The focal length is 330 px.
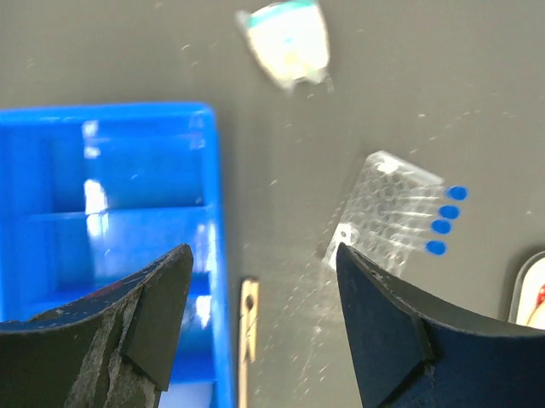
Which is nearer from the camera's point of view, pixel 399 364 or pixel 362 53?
pixel 399 364

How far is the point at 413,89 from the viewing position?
38.2cm

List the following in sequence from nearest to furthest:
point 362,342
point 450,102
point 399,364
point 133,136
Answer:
point 399,364 < point 362,342 < point 133,136 < point 450,102

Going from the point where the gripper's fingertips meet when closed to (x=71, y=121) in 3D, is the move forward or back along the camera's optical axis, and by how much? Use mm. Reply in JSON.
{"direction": "forward", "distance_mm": 135}

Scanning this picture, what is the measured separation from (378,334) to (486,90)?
1.333ft

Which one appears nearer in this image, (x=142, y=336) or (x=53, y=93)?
(x=142, y=336)

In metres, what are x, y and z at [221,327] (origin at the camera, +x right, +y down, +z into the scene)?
(-0.044, 0.105, 0.290)

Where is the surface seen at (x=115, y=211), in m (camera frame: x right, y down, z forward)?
(-0.164, 0.005, 0.347)

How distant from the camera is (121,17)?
14.33 inches

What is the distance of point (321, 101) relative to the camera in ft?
1.237

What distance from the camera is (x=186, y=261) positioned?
0.453ft

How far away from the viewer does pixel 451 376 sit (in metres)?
0.059

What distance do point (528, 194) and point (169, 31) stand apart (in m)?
0.456

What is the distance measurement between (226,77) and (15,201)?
24.1 cm

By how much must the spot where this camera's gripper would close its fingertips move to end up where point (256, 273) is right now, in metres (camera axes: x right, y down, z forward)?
(-0.014, 0.055, 0.228)

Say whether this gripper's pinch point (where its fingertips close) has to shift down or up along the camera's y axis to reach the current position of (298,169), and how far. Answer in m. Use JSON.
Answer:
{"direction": "up", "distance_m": 0.062}

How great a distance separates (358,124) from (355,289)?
29.8cm

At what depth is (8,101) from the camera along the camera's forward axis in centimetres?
35.9

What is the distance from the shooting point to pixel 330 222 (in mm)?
380

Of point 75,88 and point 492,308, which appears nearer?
point 75,88

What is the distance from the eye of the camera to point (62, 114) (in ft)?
0.922

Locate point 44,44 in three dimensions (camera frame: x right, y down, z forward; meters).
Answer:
(-0.249, -0.178, 0.360)

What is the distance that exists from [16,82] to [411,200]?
0.454 meters

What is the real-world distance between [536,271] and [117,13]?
0.556 meters

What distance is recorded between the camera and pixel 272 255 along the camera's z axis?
377 mm

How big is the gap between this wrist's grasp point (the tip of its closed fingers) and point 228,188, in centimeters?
23.3

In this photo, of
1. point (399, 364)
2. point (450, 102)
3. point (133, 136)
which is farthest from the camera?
point (450, 102)
